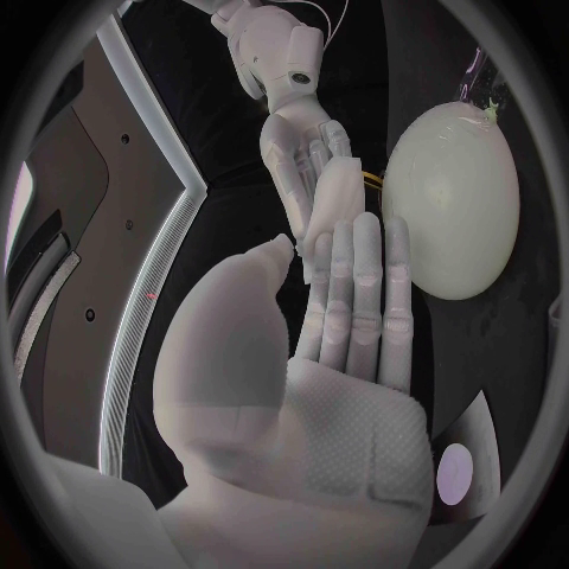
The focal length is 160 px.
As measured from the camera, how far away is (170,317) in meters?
1.05

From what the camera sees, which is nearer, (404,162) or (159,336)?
(404,162)

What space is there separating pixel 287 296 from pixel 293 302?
42 millimetres

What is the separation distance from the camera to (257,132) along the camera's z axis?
0.98m

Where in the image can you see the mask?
(336,212)

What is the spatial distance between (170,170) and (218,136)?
55.5cm

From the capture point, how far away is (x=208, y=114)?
0.95 metres

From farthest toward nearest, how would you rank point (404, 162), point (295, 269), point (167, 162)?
point (167, 162), point (295, 269), point (404, 162)

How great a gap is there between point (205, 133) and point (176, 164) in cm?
40.0

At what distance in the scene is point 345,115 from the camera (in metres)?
0.77

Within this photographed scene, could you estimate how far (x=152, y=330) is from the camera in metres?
1.09

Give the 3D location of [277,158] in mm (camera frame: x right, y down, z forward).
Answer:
(-6, -90, 127)

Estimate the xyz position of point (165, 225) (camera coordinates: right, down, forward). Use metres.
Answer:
(-1.133, -0.442, 1.240)

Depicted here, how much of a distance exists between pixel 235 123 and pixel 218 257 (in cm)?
85.5

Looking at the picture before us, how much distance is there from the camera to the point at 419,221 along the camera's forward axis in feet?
0.32

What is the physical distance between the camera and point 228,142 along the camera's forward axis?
3.702ft

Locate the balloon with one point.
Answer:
[454, 196]

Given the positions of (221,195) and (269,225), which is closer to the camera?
(269,225)

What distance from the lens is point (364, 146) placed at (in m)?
0.86
